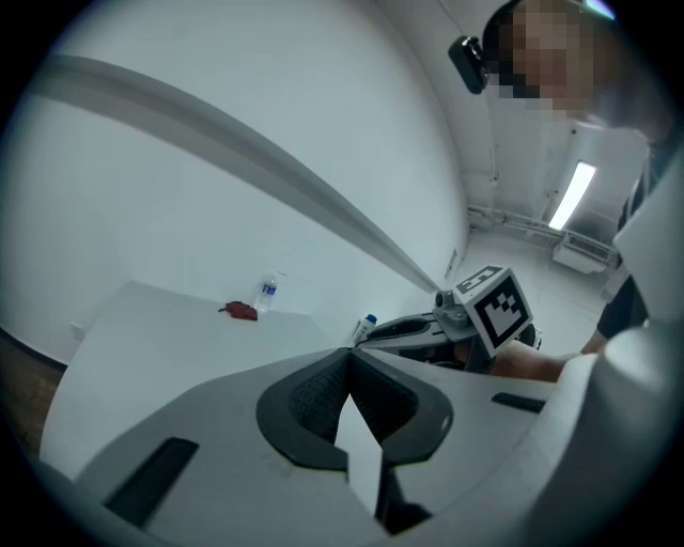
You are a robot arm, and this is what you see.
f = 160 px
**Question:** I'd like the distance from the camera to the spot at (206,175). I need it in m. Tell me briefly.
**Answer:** 0.424 m or so.

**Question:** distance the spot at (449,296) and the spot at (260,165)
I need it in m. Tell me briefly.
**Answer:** Straight line: 0.737 m.

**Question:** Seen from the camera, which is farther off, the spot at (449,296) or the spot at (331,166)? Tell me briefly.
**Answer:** Looks like the spot at (331,166).

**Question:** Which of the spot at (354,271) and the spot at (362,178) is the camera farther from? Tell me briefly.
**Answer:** The spot at (354,271) is the more distant one.

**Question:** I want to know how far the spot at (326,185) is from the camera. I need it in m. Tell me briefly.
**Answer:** About 0.613 m.

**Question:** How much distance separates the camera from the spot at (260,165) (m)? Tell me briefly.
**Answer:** That's 0.530 m.

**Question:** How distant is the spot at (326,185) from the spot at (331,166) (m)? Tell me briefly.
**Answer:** Close to 0.082 m.

